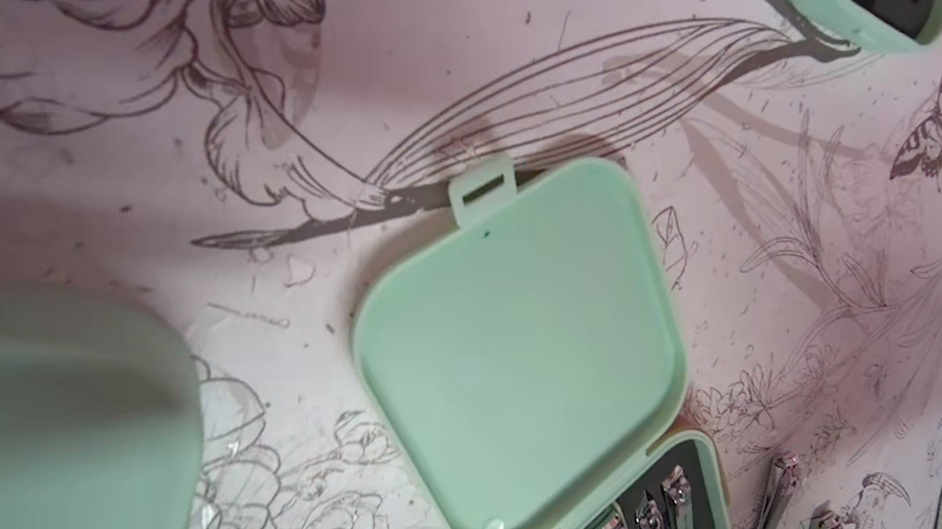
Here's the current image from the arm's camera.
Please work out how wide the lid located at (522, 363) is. 11.0 cm.
